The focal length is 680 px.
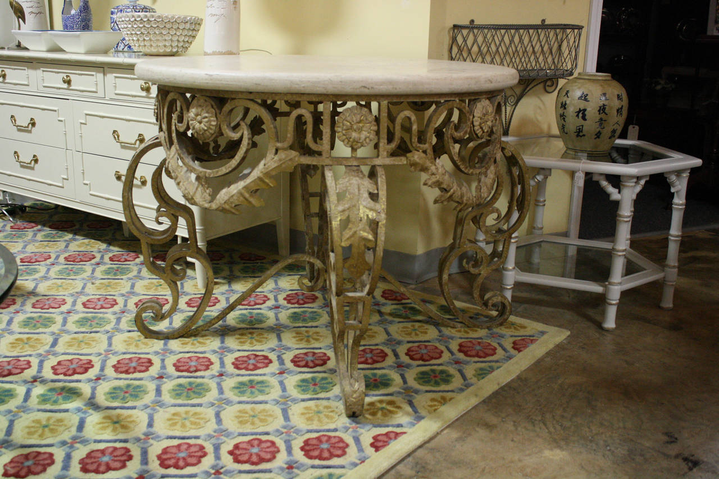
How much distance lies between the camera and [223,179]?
2.51 m

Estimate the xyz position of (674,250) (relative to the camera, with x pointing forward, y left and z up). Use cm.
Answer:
(240, -111, -4)

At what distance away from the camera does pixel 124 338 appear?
2096mm

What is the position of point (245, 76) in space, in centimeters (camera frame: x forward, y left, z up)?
(152, 25, 36)

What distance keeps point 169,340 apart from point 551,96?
72.8 inches

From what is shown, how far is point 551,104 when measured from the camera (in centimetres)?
289

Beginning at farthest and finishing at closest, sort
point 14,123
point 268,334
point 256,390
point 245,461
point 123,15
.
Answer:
1. point 14,123
2. point 123,15
3. point 268,334
4. point 256,390
5. point 245,461

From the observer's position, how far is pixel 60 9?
12.0 feet

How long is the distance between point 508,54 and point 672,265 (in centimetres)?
98

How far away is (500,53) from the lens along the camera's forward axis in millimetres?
2570

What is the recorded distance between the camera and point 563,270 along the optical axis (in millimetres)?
2709

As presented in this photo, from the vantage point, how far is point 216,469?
1.46 metres

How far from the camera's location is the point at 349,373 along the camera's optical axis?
5.68 feet

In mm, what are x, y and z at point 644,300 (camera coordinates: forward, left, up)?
(2557, -1073, -228)

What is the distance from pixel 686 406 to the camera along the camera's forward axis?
179 centimetres

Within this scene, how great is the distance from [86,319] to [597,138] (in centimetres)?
181

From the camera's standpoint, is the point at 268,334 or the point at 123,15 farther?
the point at 123,15

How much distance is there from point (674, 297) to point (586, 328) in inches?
21.6

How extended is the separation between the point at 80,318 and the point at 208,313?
0.41 meters

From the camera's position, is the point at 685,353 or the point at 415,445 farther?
the point at 685,353

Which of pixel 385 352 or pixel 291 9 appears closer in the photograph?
pixel 385 352

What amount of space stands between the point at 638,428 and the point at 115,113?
215 centimetres

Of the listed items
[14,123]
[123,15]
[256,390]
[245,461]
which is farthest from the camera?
[14,123]
